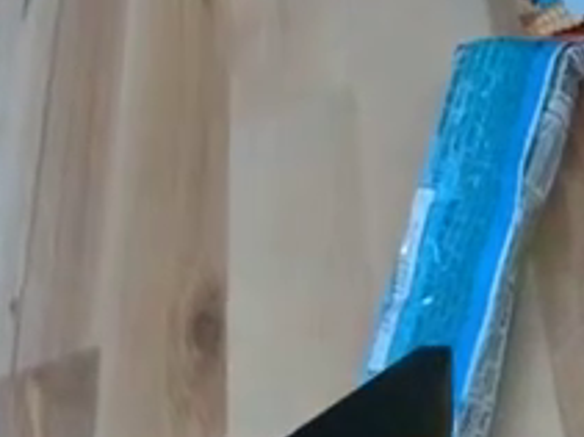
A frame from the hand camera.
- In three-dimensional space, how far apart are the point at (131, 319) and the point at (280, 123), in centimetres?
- Approx. 7.1 cm
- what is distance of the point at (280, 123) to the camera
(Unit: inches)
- Approx. 10.9 in
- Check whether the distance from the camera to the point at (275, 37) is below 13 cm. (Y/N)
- N
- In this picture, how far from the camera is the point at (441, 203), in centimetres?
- Approx. 20.9 cm
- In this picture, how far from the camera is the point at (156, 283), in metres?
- Approx. 0.276 m
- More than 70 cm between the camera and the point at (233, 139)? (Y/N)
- N
